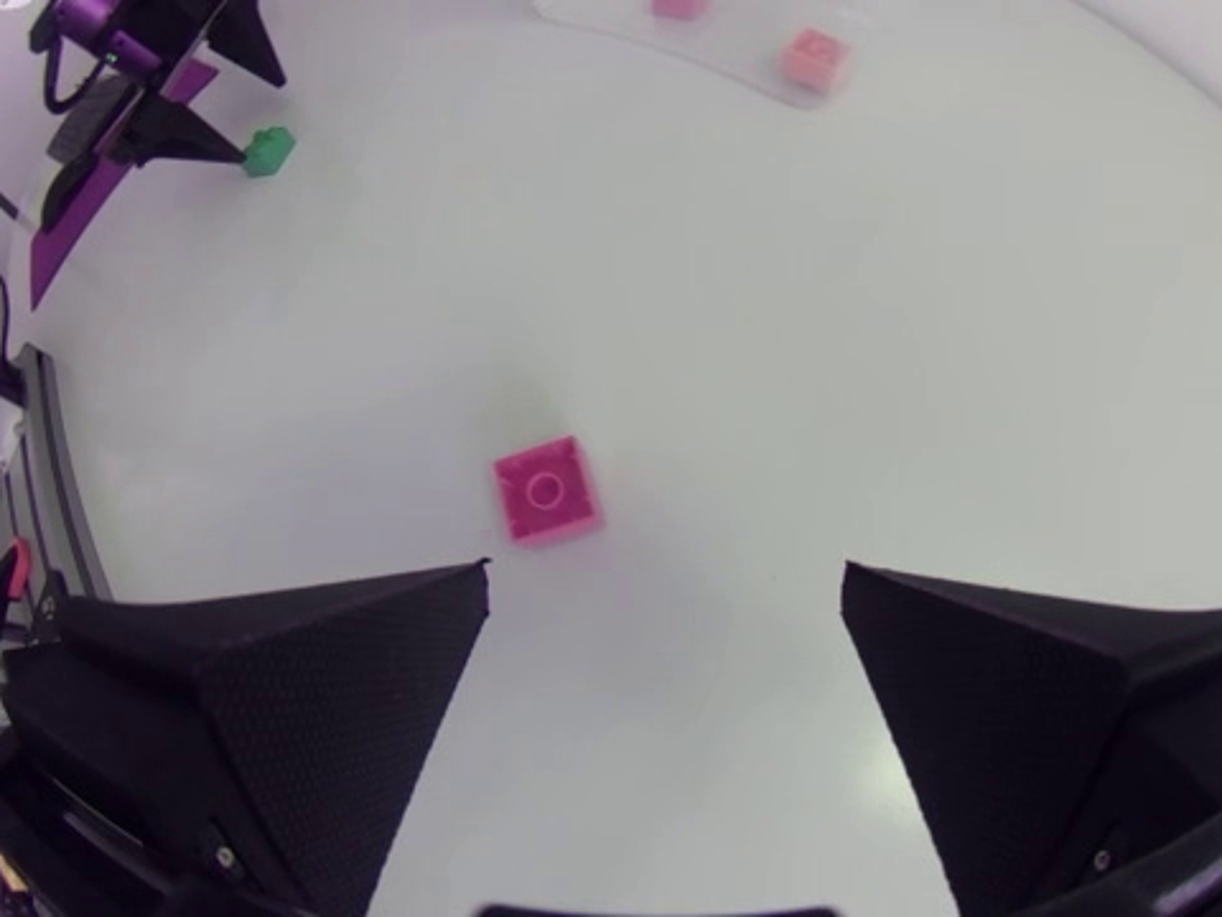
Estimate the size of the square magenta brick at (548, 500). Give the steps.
True span ≈ 3.4 cm
Edges: (532, 450), (560, 538)
Apparent span = √((560 − 532)² + (538 − 450)²) = 92 px
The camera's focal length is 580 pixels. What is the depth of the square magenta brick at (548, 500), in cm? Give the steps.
Distance = focal length × true span ÷ apparent span = 580 × 3.4 ÷ 92 = 21.4 cm
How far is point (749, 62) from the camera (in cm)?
29.7
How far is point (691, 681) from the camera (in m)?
0.196
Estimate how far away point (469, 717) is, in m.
0.195
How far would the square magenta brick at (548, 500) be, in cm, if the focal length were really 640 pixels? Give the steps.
Distance = focal length × true span ÷ apparent span = 640 × 3.4 ÷ 92 = 23.7 cm
